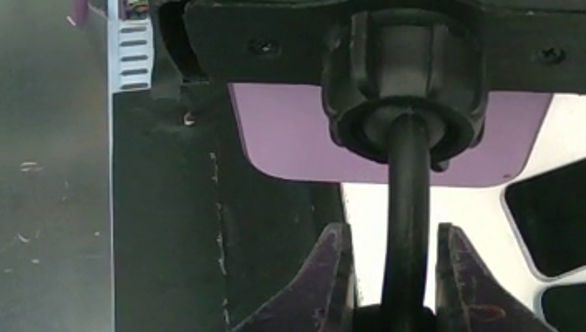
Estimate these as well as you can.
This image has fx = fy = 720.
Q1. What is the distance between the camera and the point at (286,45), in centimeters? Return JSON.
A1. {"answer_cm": 12.8}

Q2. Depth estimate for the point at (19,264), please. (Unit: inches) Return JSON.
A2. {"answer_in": 18.5}

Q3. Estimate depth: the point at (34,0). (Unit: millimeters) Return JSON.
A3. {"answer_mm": 543}

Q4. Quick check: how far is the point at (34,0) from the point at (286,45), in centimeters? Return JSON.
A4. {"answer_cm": 46.2}

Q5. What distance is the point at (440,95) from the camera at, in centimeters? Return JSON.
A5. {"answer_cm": 11.3}

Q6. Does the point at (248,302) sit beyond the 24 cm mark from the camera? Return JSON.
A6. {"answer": true}

